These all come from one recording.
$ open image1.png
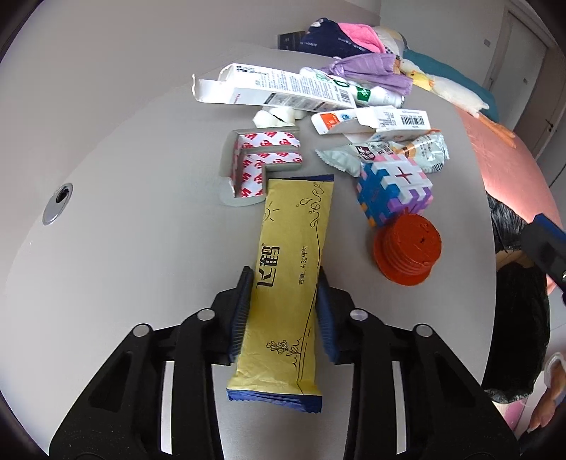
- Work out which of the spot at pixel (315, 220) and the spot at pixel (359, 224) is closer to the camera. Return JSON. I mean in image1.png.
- {"estimate": "spot at pixel (315, 220)"}
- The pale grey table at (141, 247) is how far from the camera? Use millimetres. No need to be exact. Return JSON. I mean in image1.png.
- {"estimate_mm": 138}
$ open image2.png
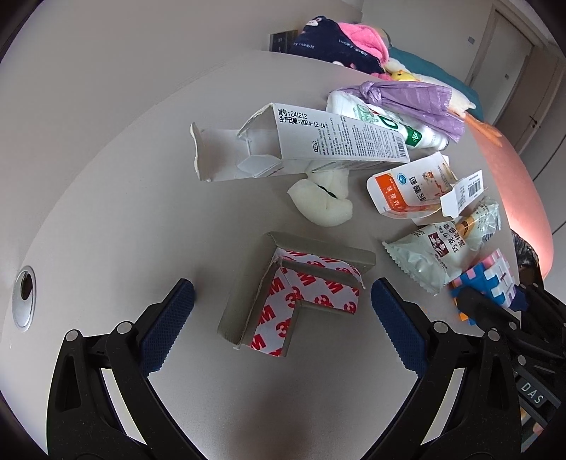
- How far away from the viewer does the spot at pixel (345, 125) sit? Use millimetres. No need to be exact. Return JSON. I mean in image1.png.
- {"estimate_mm": 200}
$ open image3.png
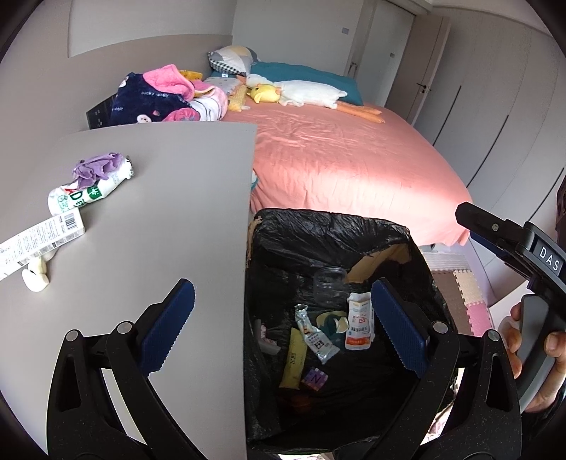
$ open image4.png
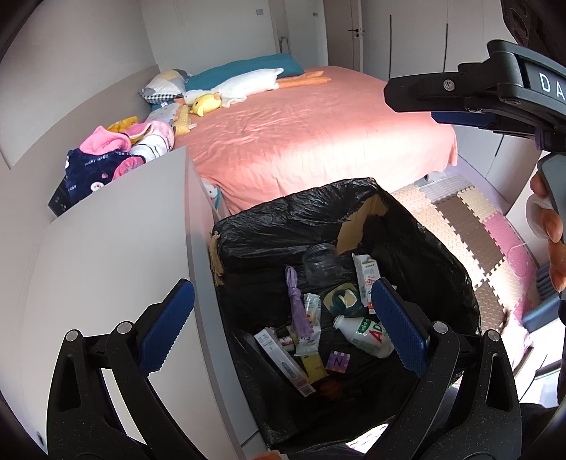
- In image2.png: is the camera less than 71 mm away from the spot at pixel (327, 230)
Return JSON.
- {"estimate": false}
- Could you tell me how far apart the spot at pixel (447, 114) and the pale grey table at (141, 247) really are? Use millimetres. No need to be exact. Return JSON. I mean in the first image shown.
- {"estimate_mm": 507}
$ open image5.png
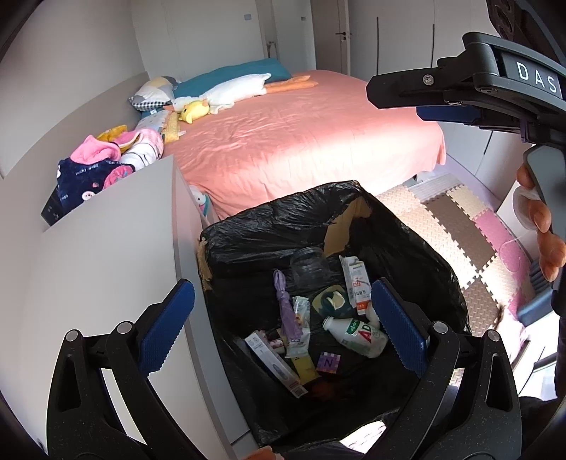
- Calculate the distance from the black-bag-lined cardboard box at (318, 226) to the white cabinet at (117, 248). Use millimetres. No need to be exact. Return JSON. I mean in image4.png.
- {"estimate_mm": 364}
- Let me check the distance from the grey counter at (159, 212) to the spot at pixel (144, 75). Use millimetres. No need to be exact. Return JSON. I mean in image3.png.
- {"estimate_mm": 530}
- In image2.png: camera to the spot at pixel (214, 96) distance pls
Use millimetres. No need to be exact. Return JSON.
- {"estimate_mm": 236}
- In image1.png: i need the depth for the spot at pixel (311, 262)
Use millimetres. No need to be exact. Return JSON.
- {"estimate_mm": 111}
